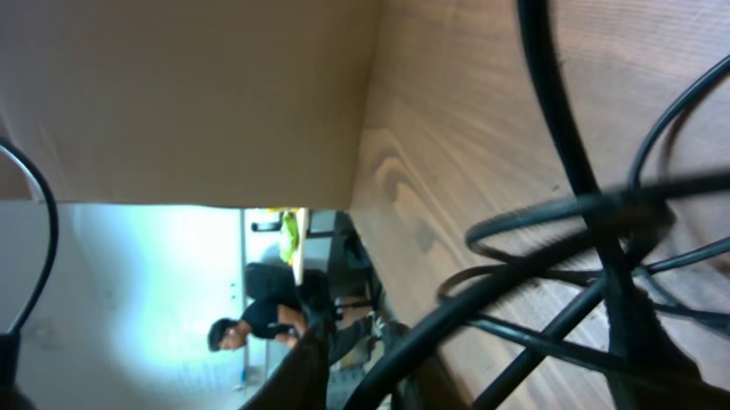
Report the depth value at the spot at pixel (217, 269). [feet] 9.0 ft
Say how far the spot at pixel (184, 129) is from the spot at pixel (622, 174). [feet] 2.1 ft
Distance to the spot at pixel (67, 215) exceeds distance to the spot at pixel (622, 174) by how much? [feet] 6.7 ft
What distance separates the spot at pixel (67, 215) from the spot at pixel (250, 300)? [feet] 4.1 ft
closer one? the spot at pixel (250, 300) / the spot at pixel (184, 129) the spot at pixel (184, 129)
distance from camera to the spot at pixel (43, 97)? [feet] 1.9 ft
Find the distance between the spot at pixel (276, 357) and the camera. [feet] 10.3 ft
